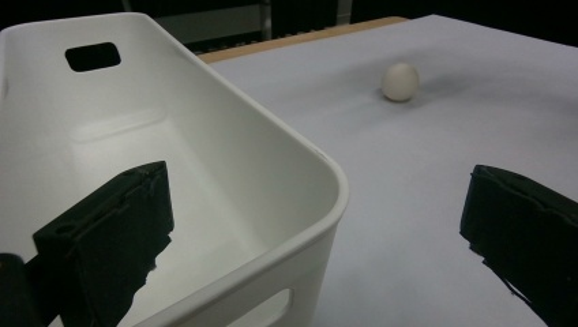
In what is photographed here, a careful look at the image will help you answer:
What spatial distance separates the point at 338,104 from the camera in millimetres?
329

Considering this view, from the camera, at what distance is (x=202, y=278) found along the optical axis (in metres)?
0.170

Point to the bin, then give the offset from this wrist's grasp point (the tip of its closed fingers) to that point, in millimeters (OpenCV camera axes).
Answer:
(205, 169), offset (-75, -3, 118)

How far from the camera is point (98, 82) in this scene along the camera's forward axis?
26.5 centimetres

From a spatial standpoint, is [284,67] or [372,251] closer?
[372,251]

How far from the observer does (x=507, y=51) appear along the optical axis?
0.472 metres

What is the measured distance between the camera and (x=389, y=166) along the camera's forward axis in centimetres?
24.7

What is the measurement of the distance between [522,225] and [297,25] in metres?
2.507

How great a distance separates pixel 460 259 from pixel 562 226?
139 mm

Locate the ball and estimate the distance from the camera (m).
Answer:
(400,82), 0.314 m

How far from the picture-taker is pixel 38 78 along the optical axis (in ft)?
0.762

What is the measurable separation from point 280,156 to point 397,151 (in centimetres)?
17.4

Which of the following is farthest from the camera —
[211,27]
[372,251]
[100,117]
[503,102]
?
[211,27]

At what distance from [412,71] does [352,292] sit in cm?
24.7

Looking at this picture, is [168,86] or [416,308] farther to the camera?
[168,86]

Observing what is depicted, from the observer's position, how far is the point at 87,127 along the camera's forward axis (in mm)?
273

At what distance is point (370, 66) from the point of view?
1.364 feet

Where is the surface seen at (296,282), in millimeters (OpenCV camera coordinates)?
(2, 35, 87)

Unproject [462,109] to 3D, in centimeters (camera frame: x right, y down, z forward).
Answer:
(19.2, -6.0, 32.5)
